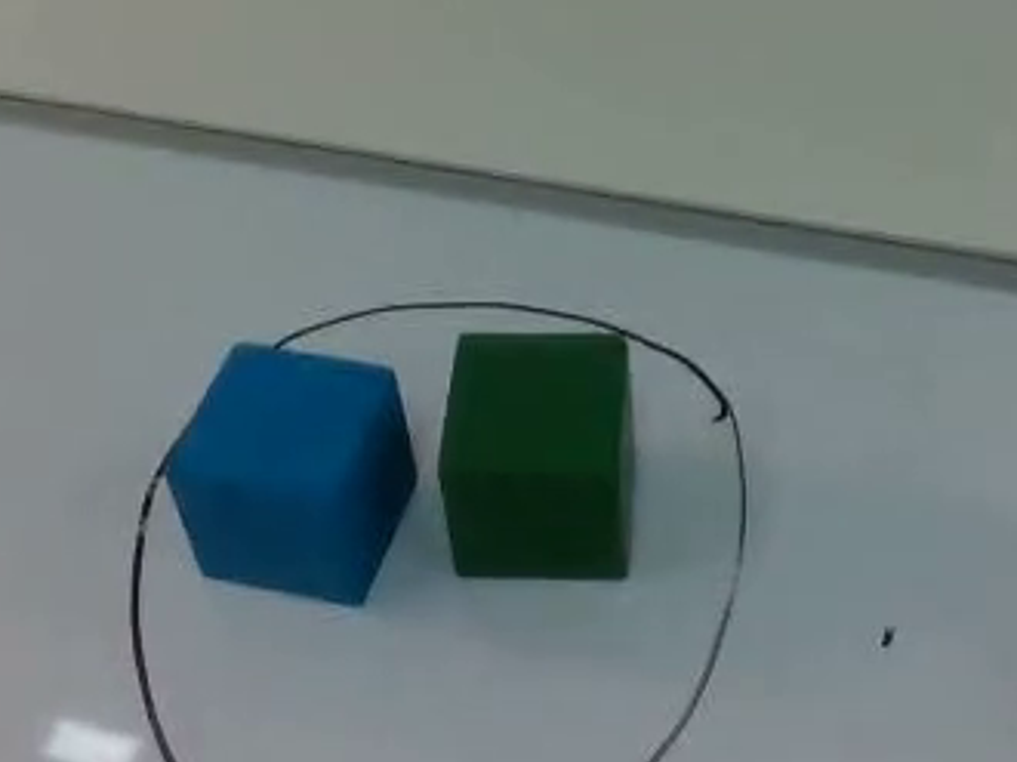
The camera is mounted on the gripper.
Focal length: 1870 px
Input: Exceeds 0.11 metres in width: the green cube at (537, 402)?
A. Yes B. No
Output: B
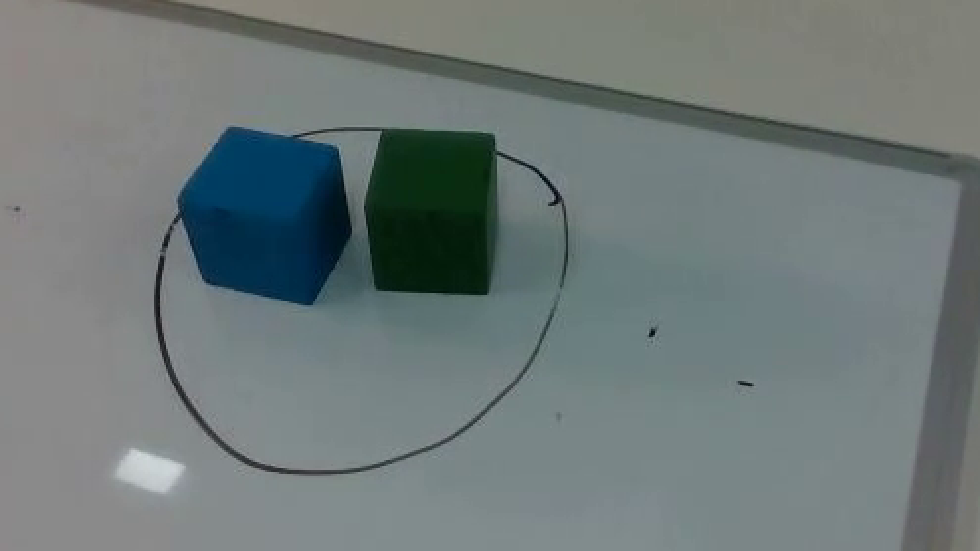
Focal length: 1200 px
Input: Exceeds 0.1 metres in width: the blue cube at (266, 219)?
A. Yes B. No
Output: B
